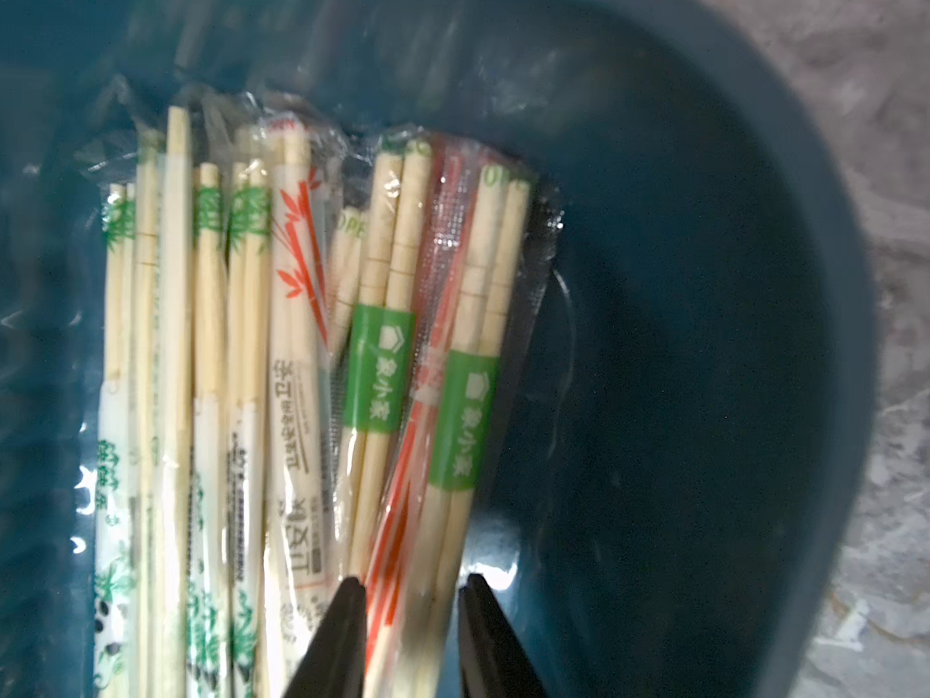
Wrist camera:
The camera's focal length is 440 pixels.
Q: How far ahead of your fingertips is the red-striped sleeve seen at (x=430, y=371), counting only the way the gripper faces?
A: Along the tool axis, the red-striped sleeve seen at (x=430, y=371) sits beyond the tool tip by 1.9 cm.
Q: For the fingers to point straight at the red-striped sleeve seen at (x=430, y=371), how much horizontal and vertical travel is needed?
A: The end effector points straight at the red-striped sleeve seen at (x=430, y=371) after shifting 0.2 cm right and 4.2 cm up.
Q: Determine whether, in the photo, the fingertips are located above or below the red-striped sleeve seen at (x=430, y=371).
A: The fingertips appear below the red-striped sleeve seen at (x=430, y=371) in the photo.
